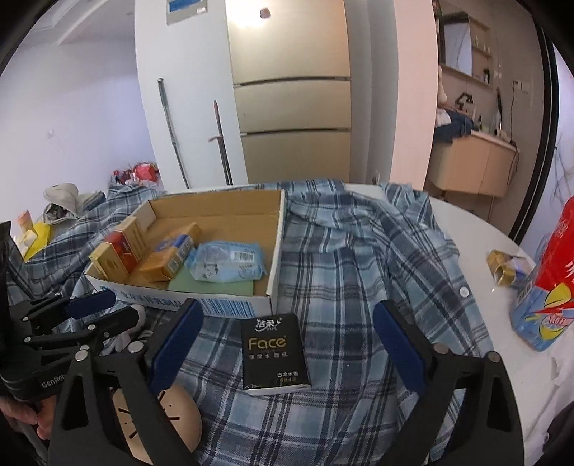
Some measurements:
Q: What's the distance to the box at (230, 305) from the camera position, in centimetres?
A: 17.5 centimetres
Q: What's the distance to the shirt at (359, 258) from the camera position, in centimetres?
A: 24.1 centimetres
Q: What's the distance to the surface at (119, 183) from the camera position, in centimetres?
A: 216.4 centimetres
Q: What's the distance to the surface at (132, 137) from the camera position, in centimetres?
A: 238.4 centimetres
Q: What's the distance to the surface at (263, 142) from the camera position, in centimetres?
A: 95.5 centimetres
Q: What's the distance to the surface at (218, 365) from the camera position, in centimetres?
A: 15.6 centimetres
